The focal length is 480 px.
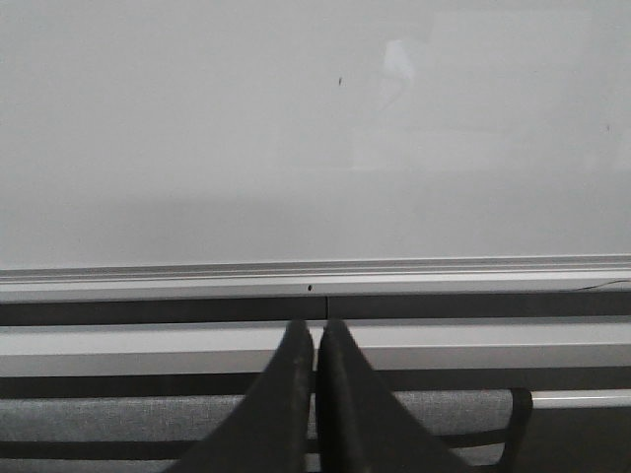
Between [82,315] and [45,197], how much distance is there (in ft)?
0.264

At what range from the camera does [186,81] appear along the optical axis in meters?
0.193

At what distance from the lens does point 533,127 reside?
19.4cm

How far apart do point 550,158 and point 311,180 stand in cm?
9.9

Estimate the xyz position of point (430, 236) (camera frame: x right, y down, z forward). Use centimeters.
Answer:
(5.4, 0.9, 22.9)

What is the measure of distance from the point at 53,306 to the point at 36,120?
0.112 meters

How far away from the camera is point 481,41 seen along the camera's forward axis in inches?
6.98

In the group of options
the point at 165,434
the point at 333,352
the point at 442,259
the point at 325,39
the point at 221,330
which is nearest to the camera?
the point at 333,352

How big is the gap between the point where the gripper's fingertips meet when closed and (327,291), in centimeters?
12.9

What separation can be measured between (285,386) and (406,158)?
14.0 centimetres

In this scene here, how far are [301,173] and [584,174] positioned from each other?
0.390 feet

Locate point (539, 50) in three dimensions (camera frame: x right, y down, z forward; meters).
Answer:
(0.081, -0.060, 0.178)

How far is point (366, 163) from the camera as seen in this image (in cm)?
20.5

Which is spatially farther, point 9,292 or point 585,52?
point 9,292

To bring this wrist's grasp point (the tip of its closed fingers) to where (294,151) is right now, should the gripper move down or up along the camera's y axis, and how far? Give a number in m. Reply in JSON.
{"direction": "up", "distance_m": 0.060}

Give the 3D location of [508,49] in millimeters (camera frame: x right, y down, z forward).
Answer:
(70, -61, 178)

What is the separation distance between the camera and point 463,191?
21.3 centimetres

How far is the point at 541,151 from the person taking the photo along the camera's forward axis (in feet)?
0.656

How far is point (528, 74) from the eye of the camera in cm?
18.3

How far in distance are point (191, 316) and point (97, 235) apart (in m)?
0.067

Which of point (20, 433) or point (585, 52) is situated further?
point (20, 433)

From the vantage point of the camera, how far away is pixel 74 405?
1.010ft

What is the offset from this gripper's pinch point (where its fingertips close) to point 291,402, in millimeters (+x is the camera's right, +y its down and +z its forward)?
(-4, -4, -40)

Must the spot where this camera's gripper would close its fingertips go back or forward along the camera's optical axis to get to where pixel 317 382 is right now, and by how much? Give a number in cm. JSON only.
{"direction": "back", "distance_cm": 2.0}

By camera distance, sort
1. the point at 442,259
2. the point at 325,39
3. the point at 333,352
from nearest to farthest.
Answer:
the point at 333,352
the point at 325,39
the point at 442,259

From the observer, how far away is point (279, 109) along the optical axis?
0.193 m

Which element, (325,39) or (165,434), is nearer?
(325,39)
